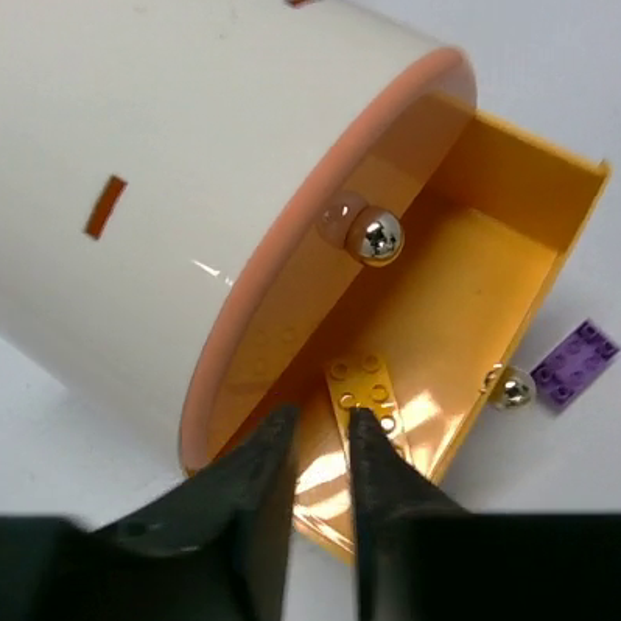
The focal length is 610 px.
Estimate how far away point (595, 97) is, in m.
0.51
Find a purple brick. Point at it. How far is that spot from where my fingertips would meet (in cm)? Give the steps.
Where the fingertips would meet: pixel (322, 420), depth ≈ 14.9 cm
Purple brick: pixel (585, 352), depth ≈ 41.9 cm
Ahead = object depth - fingertip depth = 41.9 - 14.9 = 27.0 cm
Right of the fingertips ≈ 17.1 cm
Down from the fingertips ≈ -1.6 cm
Total distance = √(ahead² + right² + down²) = √(27.0² + 17.1² + (-1.6)²) = 32.0 cm
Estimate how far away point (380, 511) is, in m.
0.08
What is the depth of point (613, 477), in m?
0.41
